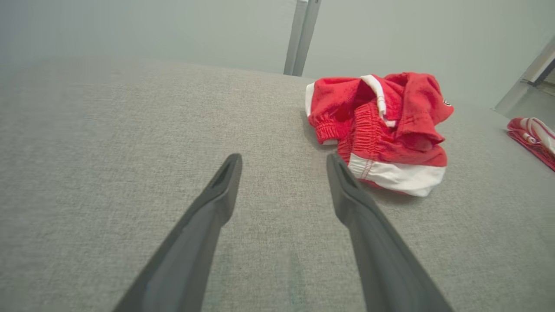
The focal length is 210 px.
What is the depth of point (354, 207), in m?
0.076
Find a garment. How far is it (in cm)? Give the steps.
Position in the image: (374, 115)
Edges: (309, 121), (442, 137)
Size in the image = √((442 - 309)² + (137 - 121)²) = 134 px
Actual size ≈ 12.1 cm
Depth = focal length × actual size / size in the image = 210 × 12.1 / 134 = 19.0 cm
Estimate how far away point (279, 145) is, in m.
0.229
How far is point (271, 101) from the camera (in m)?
0.300
